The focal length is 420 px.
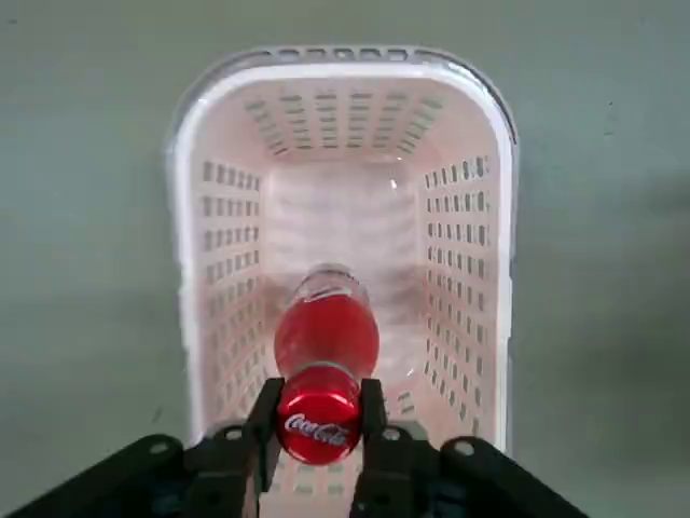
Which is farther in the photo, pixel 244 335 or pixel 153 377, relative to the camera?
pixel 153 377

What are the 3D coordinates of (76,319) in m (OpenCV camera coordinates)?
(-0.271, 0.055, 0.416)

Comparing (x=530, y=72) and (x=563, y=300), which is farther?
(x=563, y=300)

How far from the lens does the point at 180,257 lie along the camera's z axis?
9.56 inches

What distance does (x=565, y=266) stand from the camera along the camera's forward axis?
424 millimetres

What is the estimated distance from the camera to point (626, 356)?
437 millimetres

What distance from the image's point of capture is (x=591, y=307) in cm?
43.0

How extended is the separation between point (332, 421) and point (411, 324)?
30.3 centimetres

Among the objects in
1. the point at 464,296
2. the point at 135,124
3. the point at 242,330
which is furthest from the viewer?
the point at 135,124

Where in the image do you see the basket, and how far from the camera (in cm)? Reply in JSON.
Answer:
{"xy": [197, 205], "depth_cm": 24.9}

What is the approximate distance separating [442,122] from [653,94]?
0.28m

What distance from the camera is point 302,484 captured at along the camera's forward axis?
310 mm

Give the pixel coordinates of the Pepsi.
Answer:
(325, 356)

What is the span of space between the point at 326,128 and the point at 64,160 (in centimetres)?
26.7

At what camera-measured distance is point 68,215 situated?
0.40 m

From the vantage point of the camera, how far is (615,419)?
44.5cm

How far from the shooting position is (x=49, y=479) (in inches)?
17.14

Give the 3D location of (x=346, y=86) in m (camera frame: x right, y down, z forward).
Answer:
(0.000, -0.101, 0.237)

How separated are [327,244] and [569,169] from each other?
251mm
